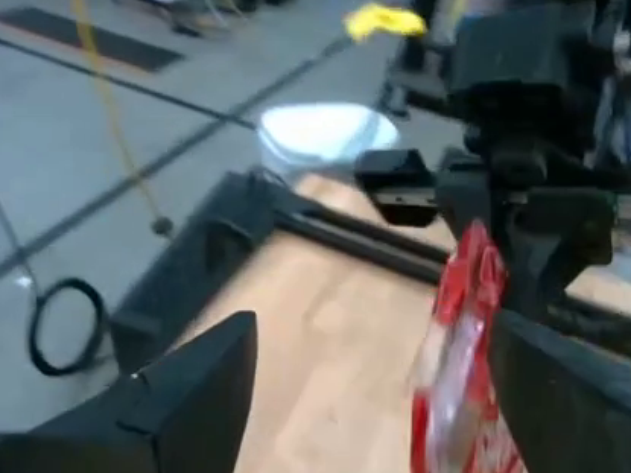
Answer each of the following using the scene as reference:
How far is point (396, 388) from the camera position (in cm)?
56.8

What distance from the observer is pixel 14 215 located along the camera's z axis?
1.981 m

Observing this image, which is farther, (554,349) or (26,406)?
(26,406)

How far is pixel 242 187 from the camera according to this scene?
4.369 ft

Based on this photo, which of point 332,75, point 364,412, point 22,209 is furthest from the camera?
point 332,75

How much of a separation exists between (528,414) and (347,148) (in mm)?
1326

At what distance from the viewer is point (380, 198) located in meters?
0.281

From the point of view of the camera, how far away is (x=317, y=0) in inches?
193.68

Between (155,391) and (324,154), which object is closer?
(155,391)

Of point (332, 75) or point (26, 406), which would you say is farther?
point (332, 75)

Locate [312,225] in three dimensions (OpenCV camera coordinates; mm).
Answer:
(-4, -16, 768)

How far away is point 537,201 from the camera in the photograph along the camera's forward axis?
0.683 ft

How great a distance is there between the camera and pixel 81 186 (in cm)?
218.9

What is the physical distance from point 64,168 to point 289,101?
1393 mm

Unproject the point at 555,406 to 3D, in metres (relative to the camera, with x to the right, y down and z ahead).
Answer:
(0.040, 0.028, 0.079)

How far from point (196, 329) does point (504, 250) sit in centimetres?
45.7

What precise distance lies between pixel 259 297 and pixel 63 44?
3380mm

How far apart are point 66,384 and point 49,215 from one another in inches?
33.04

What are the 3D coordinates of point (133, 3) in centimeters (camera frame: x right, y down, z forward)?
(-149.8, -191.3, 413.9)

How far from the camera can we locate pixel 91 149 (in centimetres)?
241.4

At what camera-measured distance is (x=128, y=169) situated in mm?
2323

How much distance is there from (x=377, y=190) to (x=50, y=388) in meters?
1.468

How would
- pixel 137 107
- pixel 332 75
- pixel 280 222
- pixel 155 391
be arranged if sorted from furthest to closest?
pixel 332 75 > pixel 137 107 > pixel 280 222 > pixel 155 391
